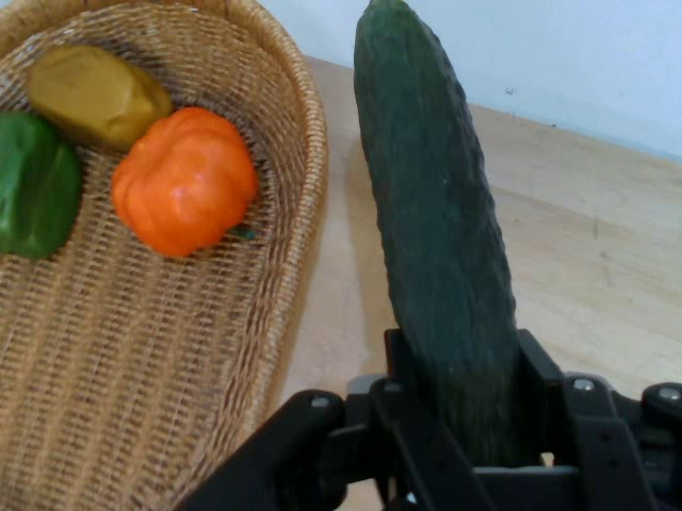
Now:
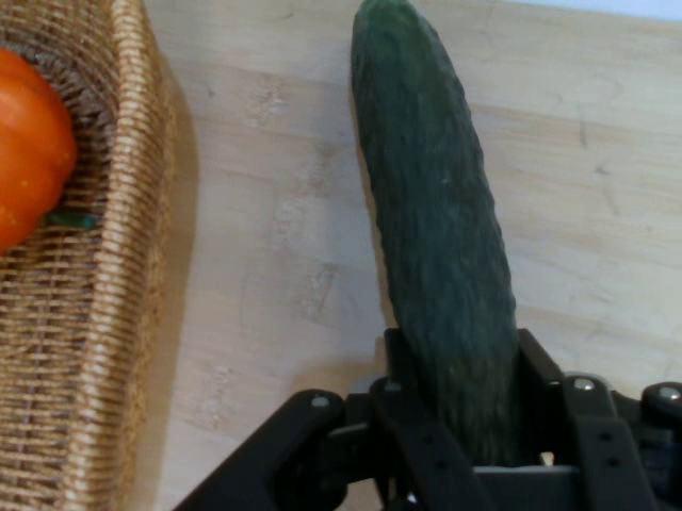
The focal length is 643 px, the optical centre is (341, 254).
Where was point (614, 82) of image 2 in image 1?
[623, 196]
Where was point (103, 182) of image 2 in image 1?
[262, 209]
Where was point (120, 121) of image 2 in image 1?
[306, 185]
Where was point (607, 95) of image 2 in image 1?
[617, 204]
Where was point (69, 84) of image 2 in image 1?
[246, 137]
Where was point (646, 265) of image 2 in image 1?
[624, 323]
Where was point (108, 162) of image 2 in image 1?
[267, 195]
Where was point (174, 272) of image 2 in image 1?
[301, 277]
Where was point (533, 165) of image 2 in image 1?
[558, 244]
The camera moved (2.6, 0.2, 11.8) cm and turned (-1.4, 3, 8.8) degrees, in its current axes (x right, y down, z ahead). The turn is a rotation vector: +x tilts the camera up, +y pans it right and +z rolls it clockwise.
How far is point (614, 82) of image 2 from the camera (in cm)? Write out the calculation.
Match in image 1: (623, 196)
Lens distortion: small
Corrected for the turn = (623, 196) rotated by (1.4, -3, -8.8) degrees = (572, 142)
Disparity in y = 142 - 82 = 60 px
Pixels from centre = 142 - 254 = -112 px
Depth = (focal length × move down - pixels from centre × move ahead) / disparity = (643 × 0.2 - (-112) × 11.8) / 60 = (128.6 - (-1321.6)) / 60 = 1450.2 / 60 = 24.2 cm
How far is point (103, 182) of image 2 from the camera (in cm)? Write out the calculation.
Match in image 1: (262, 209)
Lens distortion: small
Corrected for the turn = (262, 209) rotated by (1.4, -3, -8.8) degrees = (220, 208)
Disparity in x = 220 - 103 = 117 px
Pixels from centre = 220 - 341 = -121 px
Depth = (focal length × move right - pixels from centre × move ahead) / disparity = (643 × 2.6 - (-121) × 11.8) / 117 = (1671.8 - (-1427.8)) / 117 = 3099.6 / 117 = 26.5 cm
